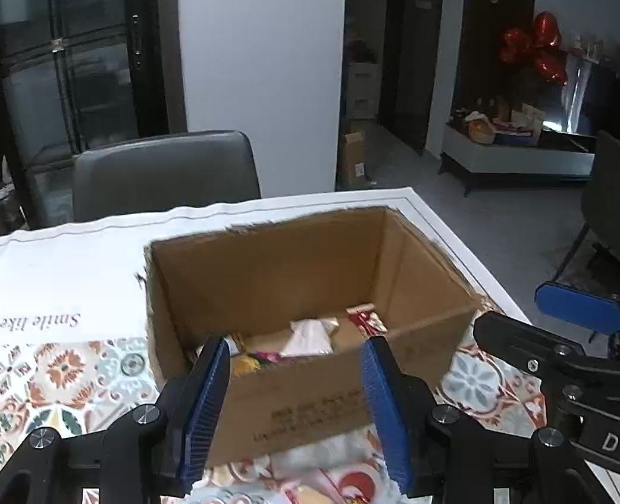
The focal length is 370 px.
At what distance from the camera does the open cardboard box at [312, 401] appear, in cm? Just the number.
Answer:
24.1
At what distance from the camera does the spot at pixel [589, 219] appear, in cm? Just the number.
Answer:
122.5
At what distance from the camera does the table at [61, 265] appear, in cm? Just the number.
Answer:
48.5
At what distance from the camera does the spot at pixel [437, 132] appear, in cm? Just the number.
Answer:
252.1
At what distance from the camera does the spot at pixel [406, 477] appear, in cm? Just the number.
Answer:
6.6
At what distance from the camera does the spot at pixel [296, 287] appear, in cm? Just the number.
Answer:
36.9
